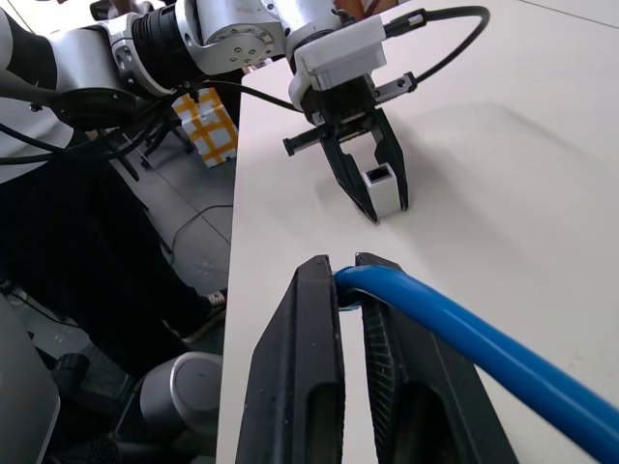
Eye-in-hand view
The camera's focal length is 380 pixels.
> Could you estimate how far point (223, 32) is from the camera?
0.269 meters
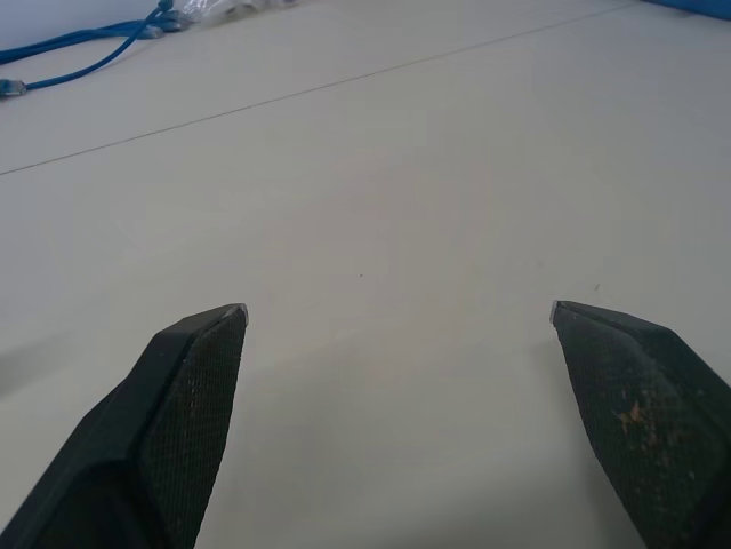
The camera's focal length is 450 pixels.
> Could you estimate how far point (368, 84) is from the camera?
0.275 meters
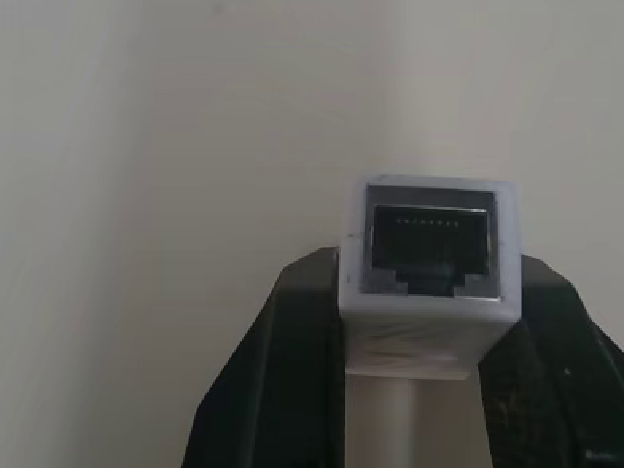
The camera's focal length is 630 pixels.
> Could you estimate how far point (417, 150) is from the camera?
0.114 meters
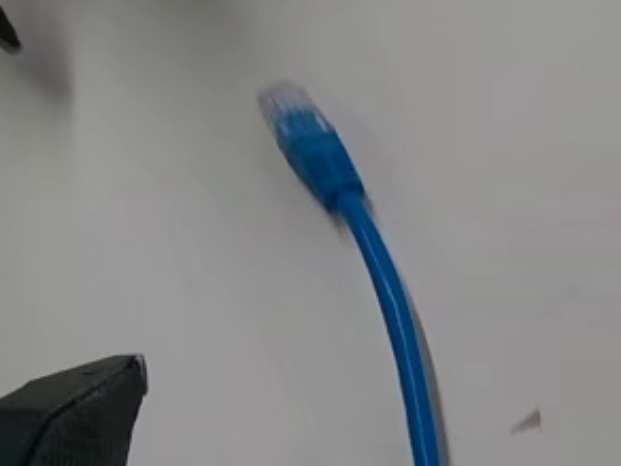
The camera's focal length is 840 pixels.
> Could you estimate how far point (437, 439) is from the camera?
0.160 meters
